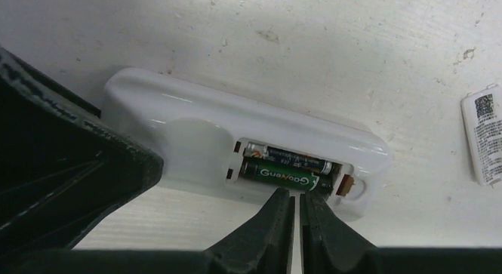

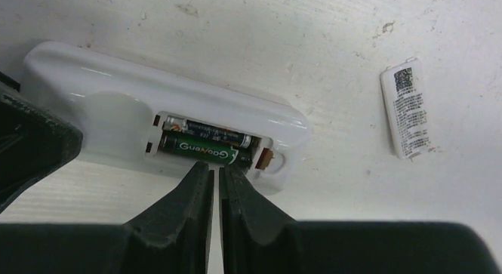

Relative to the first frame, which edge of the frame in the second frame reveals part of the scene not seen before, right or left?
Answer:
right
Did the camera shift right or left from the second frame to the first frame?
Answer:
left
